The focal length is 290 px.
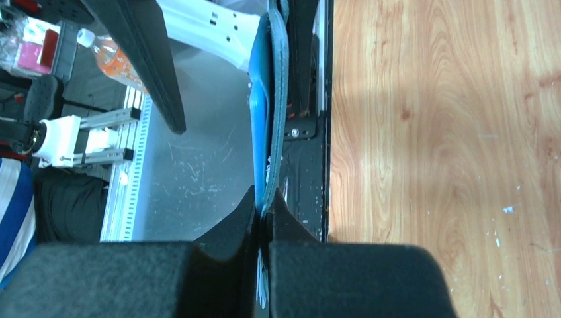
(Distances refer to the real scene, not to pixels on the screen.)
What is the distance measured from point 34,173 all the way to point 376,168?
1021 mm

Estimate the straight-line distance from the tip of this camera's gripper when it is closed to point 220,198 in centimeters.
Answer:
41.8

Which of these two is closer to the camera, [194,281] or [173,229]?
[194,281]

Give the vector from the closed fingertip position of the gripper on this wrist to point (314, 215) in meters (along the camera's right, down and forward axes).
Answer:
(0.064, 0.073, 0.303)

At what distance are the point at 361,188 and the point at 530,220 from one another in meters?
0.196

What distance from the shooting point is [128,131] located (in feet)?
2.472

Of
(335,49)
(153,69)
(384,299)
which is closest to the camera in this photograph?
(384,299)

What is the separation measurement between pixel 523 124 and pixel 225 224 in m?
0.415

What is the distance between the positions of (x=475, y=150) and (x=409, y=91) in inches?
4.83

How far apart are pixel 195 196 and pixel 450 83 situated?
0.488 meters

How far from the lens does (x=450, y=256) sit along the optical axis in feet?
1.161

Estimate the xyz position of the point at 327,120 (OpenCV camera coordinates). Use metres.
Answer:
(0.084, -0.062, 0.479)

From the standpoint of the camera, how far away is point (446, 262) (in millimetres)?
354

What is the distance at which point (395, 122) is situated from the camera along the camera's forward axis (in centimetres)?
42.4

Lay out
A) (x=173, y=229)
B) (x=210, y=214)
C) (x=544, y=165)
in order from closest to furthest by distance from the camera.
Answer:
(x=544, y=165)
(x=210, y=214)
(x=173, y=229)

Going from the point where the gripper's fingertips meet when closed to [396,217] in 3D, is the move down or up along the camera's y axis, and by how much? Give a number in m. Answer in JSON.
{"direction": "down", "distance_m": 0.064}

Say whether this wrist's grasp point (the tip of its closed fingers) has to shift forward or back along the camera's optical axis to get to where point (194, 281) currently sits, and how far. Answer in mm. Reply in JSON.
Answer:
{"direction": "back", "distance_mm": 113}

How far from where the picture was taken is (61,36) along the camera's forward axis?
287.7cm

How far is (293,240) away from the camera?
0.080 meters

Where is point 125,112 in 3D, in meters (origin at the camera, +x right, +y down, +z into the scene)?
(-0.399, -0.116, 0.739)

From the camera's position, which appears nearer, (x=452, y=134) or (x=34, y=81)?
(x=452, y=134)

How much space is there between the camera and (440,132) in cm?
39.1

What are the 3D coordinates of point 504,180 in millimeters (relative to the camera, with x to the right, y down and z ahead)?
(278, 28, 345)

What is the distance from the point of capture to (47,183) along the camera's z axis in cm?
84.3

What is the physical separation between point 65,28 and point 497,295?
3.856 m

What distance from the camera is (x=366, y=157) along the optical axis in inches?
17.05

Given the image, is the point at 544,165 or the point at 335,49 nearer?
the point at 544,165
